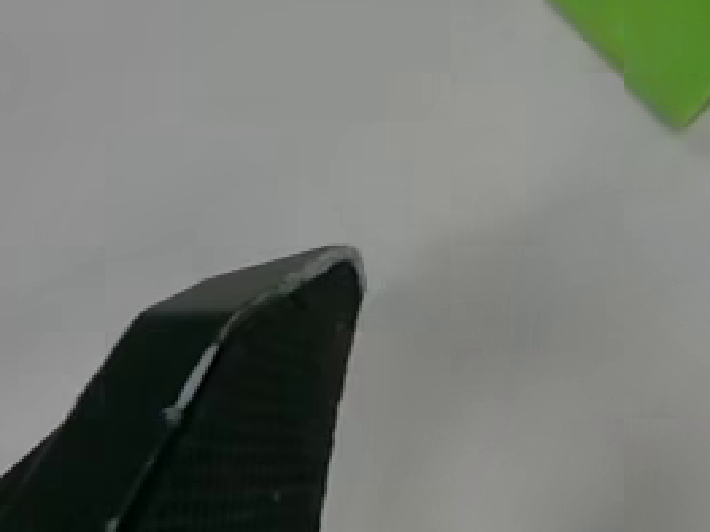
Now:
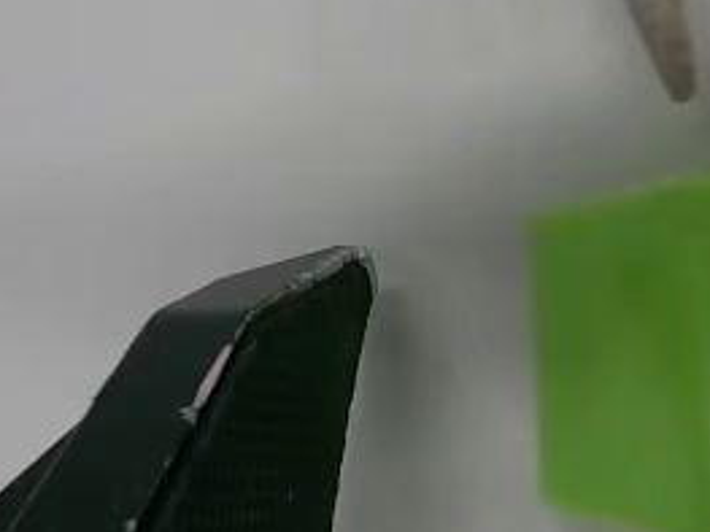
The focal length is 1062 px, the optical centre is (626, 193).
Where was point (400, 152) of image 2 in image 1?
out of view
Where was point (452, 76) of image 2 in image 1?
out of view
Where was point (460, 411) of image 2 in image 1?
out of view
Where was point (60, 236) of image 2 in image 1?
out of view
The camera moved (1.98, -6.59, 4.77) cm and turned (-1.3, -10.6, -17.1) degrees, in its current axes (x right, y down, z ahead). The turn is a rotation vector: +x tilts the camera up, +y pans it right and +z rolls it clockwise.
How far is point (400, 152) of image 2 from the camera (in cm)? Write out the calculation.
In image 1: out of view, so can't triangulate
Depth by eye ≈ 10.8 cm
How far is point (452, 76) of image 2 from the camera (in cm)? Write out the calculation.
In image 1: out of view, so can't triangulate
Depth by eye ≈ 10.9 cm
